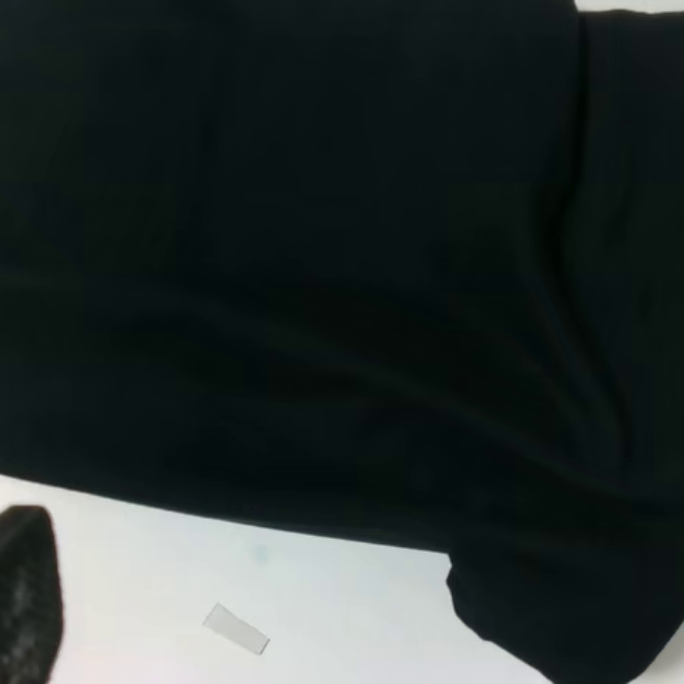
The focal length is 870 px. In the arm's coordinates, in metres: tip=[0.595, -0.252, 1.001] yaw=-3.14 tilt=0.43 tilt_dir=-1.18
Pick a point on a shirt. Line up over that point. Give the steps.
Shirt: at (329, 257)
Where the gripper would land: (447, 413)
Offset right in the image ≈ -0.049 m
Offset up in the image ≈ 0.065 m
Image right, in the arm's axes = (cos(yaw), sin(yaw)) = (cos(-3.14), sin(-3.14)) = (-1.000, -0.002)
Image up, in the arm's axes = (-sin(yaw), cos(yaw)) = (0.002, -1.000)
Move = offset right · image right + offset up · image up = -0.049 · (-1.000, -0.002) + 0.065 · (0.002, -1.000) = (0.049, -0.065) m
New position = tip + move = (0.595, -0.252) + (0.049, -0.065) = (0.644, -0.317) m
Length of the move = √(0.049² + (-0.065)²) = 0.081 m
Lined up before the move (within 0.02 m)? 0.081 ≥ 0.02, so no
